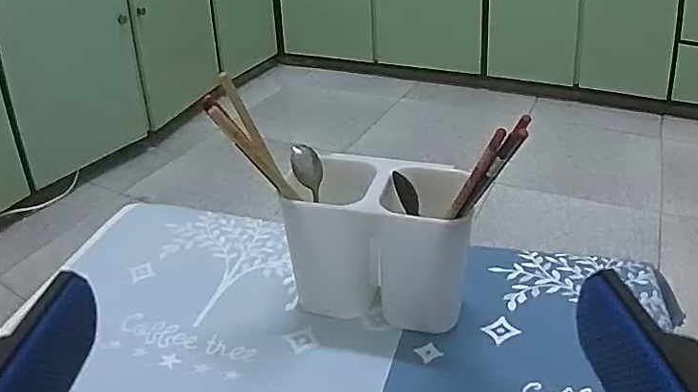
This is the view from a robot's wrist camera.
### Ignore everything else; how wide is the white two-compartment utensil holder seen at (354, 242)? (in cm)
Probably around 14.1 cm.

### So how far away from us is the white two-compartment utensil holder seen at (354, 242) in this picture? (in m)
It's about 0.448 m away.

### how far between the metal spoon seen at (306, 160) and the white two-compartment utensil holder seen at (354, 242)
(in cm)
That's roughly 8.3 cm.

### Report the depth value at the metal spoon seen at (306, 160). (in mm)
Somewhere near 489 mm.

